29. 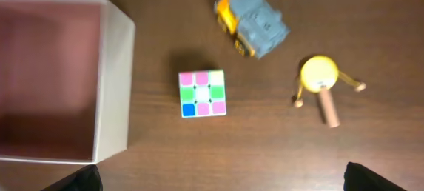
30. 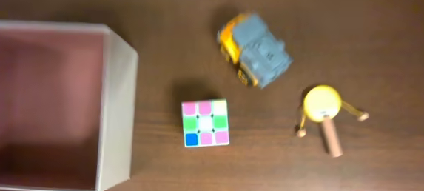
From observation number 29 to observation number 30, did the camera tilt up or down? up
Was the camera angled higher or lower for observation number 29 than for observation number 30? lower
